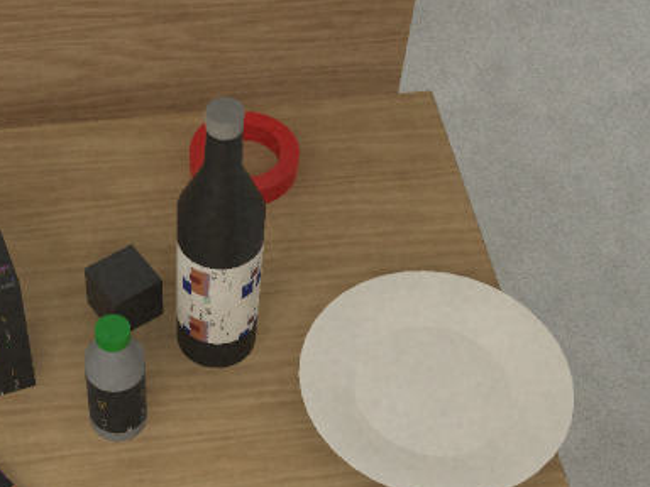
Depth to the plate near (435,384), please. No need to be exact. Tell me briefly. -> Depth: 4 ft.
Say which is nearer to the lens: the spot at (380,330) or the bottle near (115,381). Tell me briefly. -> Closer: the bottle near (115,381)
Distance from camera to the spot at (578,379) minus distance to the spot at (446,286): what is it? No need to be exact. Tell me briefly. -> by 3 ft
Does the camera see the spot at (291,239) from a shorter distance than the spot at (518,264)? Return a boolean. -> True
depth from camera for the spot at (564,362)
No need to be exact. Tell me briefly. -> Roughly 4 ft.
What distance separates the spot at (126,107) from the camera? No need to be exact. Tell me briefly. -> Around 5 ft.
